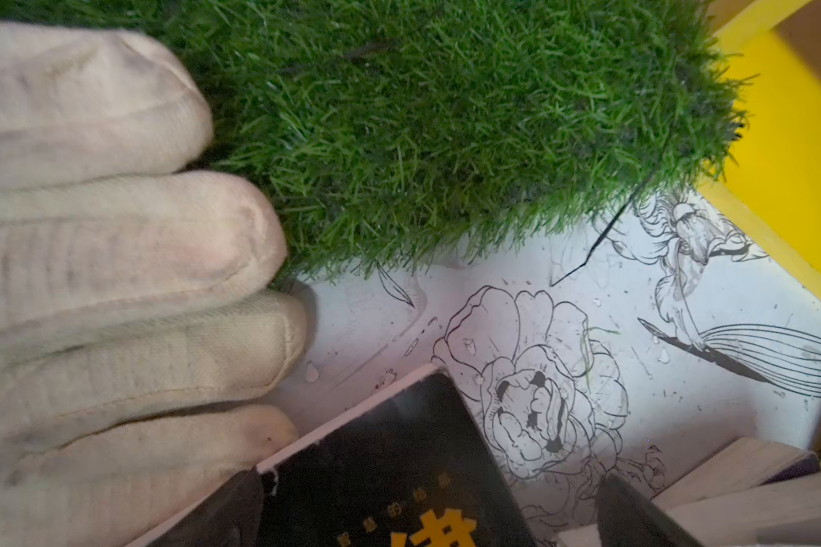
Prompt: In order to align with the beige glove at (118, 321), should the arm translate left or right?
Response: left

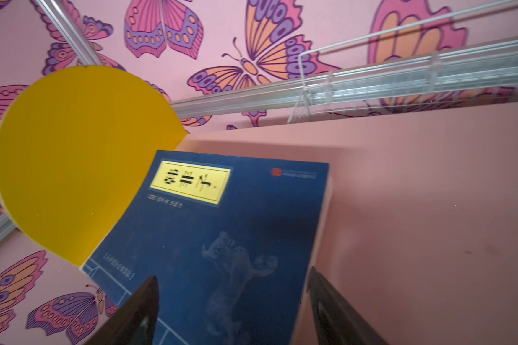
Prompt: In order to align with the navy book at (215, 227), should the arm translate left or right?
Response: left

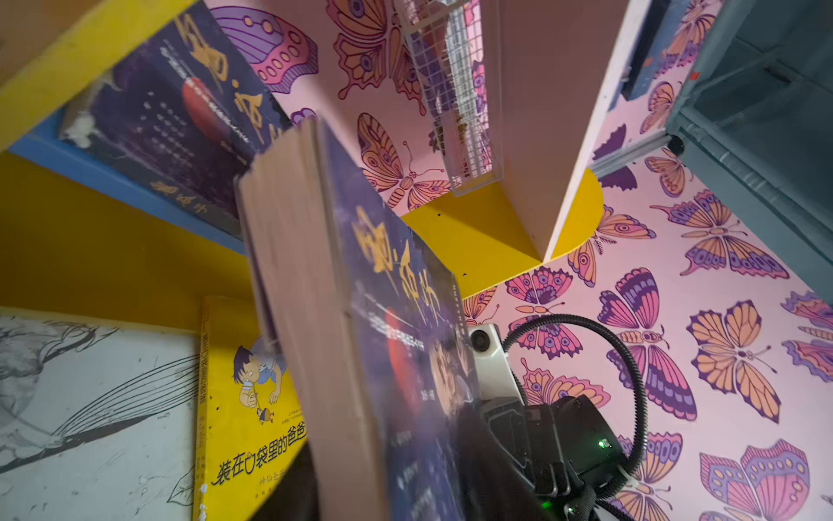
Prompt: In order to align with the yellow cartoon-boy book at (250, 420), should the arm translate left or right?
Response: left

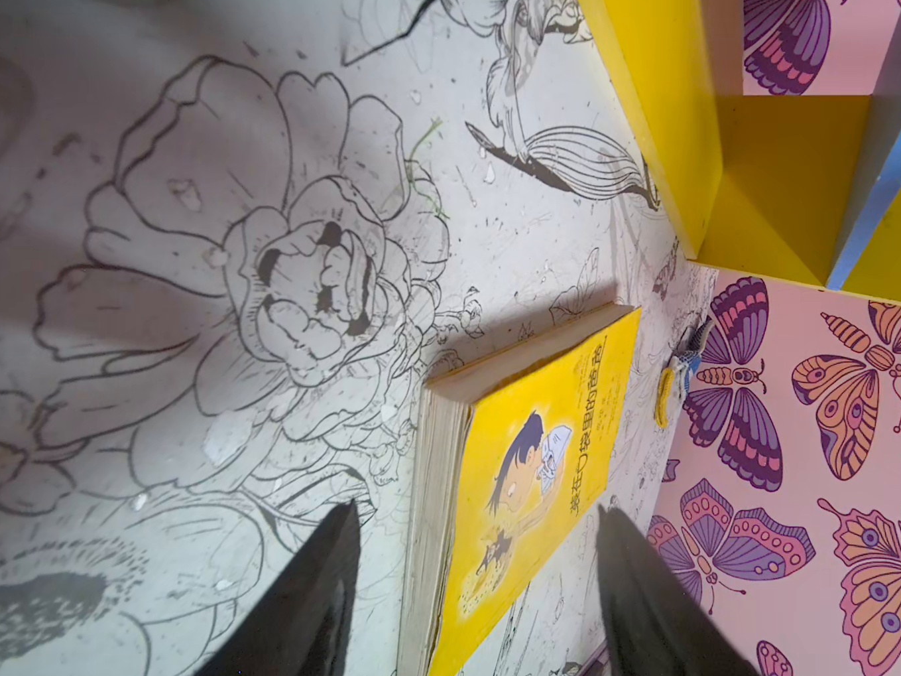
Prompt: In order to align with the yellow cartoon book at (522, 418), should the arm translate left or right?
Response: right

